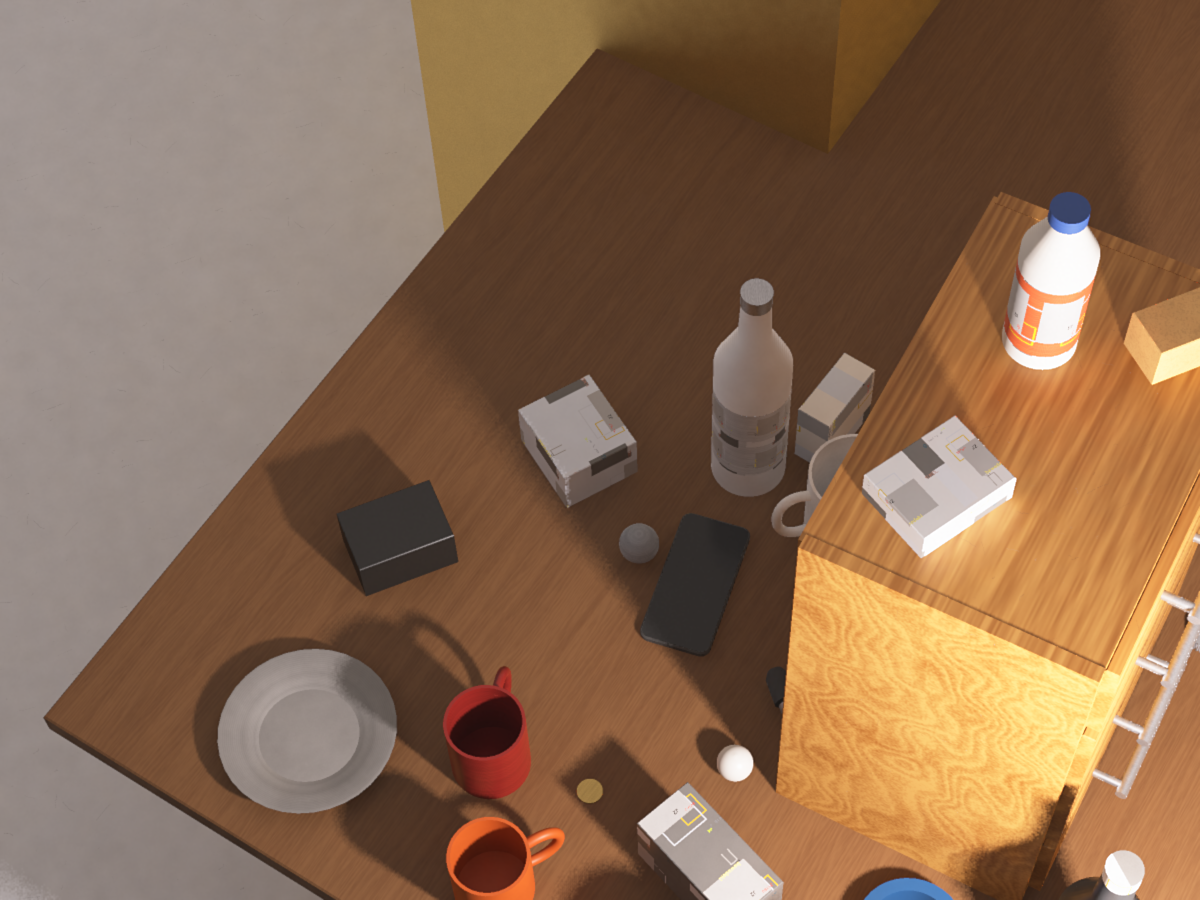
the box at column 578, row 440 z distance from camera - 2.25 m
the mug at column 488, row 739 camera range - 2.14 m
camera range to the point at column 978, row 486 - 1.70 m
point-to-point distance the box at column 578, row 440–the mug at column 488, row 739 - 0.32 m
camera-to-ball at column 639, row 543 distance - 2.21 m
